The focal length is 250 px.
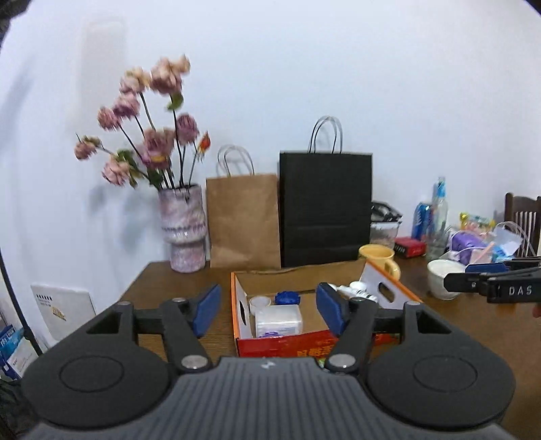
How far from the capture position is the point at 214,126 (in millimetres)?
699

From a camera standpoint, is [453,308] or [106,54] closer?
[453,308]

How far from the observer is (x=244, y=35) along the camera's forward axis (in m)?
0.618

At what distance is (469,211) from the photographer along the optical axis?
829mm

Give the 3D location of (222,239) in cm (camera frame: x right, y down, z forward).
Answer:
(-13.8, 3.9, 73.4)

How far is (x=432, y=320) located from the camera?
7.7cm

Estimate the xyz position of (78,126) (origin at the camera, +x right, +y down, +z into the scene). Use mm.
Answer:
(-673, -351, 648)

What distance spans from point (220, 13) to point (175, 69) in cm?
44.4

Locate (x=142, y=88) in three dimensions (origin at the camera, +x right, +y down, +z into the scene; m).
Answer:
(-0.297, -0.322, 0.473)

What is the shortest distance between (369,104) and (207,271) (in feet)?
2.377

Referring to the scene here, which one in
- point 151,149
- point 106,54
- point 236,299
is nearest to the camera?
point 236,299

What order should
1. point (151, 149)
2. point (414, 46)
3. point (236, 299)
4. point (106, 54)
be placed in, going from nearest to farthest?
point (236, 299) < point (151, 149) < point (106, 54) < point (414, 46)

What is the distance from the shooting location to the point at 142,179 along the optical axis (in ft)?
2.385

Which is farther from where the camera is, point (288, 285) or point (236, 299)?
point (288, 285)

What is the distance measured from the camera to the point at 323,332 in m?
0.349

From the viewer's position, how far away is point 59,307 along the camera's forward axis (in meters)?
0.824

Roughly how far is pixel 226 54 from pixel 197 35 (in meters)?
0.124

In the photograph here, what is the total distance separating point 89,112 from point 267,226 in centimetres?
73.2

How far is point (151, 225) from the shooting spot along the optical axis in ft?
2.527

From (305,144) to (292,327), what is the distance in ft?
1.741

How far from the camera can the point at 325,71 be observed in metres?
0.667

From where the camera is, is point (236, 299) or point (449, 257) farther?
point (449, 257)

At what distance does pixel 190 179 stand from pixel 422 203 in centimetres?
80.1
